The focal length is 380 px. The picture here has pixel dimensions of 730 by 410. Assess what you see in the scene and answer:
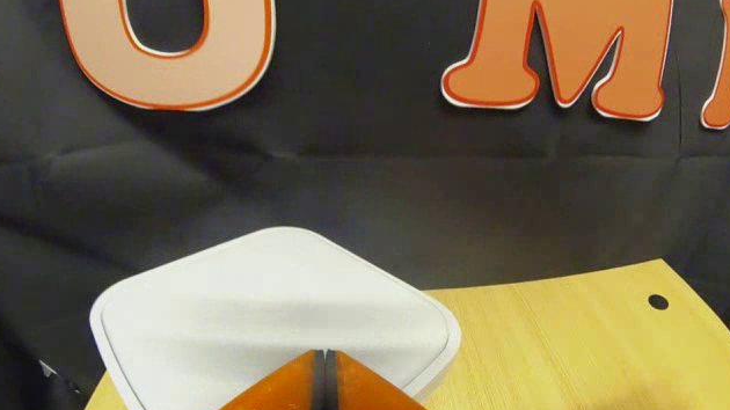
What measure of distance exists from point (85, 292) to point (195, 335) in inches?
21.22

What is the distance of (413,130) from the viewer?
1.444 ft

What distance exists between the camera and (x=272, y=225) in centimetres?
52.0

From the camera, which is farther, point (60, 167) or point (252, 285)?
point (60, 167)

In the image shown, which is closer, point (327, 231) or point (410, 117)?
point (410, 117)

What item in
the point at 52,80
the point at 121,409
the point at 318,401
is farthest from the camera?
the point at 121,409

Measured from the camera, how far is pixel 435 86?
404 mm

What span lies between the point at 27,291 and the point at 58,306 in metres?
0.08

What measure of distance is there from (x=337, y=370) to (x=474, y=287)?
1.993ft

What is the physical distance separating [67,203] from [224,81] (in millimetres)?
342

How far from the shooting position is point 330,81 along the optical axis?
391 mm

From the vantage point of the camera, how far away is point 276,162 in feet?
1.48

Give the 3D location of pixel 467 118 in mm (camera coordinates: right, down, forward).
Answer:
(129, -118, 435)

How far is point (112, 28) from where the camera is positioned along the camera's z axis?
1.028 ft

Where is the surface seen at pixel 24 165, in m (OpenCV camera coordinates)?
(-0.496, -0.057, 0.373)

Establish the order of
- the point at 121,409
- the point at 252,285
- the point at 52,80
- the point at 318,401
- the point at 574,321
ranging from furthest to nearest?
the point at 574,321 > the point at 121,409 > the point at 52,80 > the point at 252,285 > the point at 318,401

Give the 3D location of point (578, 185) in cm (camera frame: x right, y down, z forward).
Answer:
(34.7, -2.8, 52.9)

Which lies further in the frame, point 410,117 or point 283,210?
point 283,210

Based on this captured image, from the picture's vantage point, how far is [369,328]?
0.26 metres

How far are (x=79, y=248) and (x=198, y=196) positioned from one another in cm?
27.8

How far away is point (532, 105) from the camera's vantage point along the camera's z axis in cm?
42.8

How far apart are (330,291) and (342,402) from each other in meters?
0.19

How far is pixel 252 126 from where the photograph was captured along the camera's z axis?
0.42 meters
